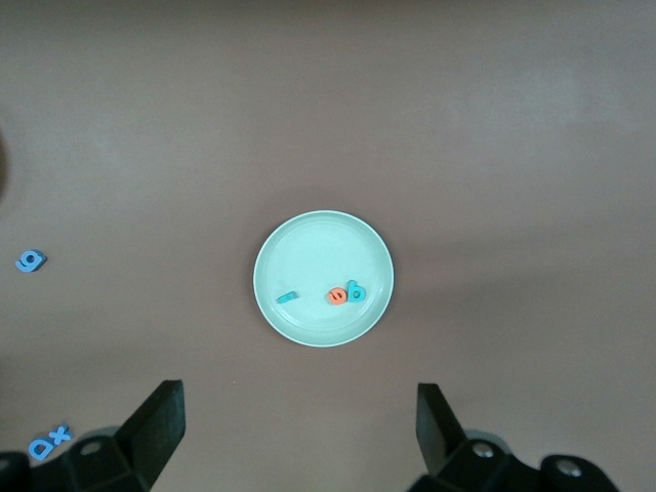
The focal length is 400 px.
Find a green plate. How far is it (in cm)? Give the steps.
Pixel: (309, 257)
Opposite edges: (253, 278), (394, 278)
Size in the image = 394 - 253 = 141 px
Physical size ~ 20.0 cm
Depth = focal length * physical size / size in the image = 400 * 20.0 / 141 = 56.7 cm
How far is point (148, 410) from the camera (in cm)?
12.5
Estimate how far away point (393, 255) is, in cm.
59.0
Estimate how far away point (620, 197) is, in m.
0.607
